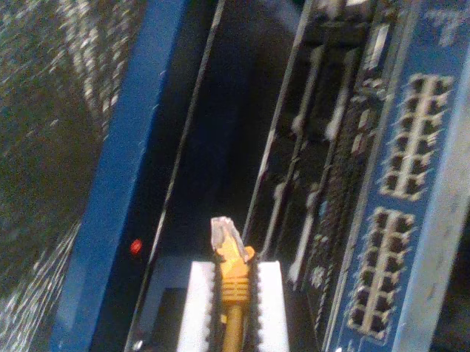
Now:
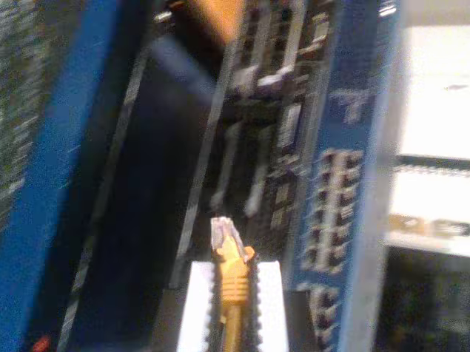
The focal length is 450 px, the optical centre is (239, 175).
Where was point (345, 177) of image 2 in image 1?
[433, 103]
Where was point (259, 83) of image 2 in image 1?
[348, 3]
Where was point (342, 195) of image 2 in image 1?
[428, 122]
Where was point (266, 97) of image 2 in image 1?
[354, 18]
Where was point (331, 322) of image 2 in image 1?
[405, 247]
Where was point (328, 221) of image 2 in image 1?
[410, 148]
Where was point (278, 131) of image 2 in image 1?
[365, 53]
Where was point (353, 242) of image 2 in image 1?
[436, 170]
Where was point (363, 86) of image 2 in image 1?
[461, 5]
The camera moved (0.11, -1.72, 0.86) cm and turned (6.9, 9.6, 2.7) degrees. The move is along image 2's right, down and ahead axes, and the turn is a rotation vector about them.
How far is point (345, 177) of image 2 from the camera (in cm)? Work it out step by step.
Match in image 1: (433, 103)
Lens distortion: small
With the camera's turn undone = (433, 103) rotated by (-6.9, -9.6, -2.7) degrees = (345, 154)
Shift in y = 154 - 177 = -23 px
Pixels from centre = 154 - 175 = -21 px
Depth = (focal length * move down - pixels from centre * move ahead) / shift = (450 * (-1.72) - (-21) * 0.86) / (-23) = (-774 - (-18.06)) / (-23) = -755.94 / (-23) = 32.9 cm
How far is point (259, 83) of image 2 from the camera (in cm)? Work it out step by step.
Match in image 1: (348, 3)
Lens distortion: small
With the camera's turn undone = (348, 3) rotated by (-6.9, -9.6, -2.7) degrees = (262, 63)
Shift in y = 63 - 83 = -20 px
Pixels from centre = 63 - 175 = -112 px
Depth = (focal length * move down - pixels from centre * move ahead) / shift = (450 * (-1.72) - (-112) * 0.86) / (-20) = (-774 - (-96.32)) / (-20) = -677.68 / (-20) = 33.9 cm
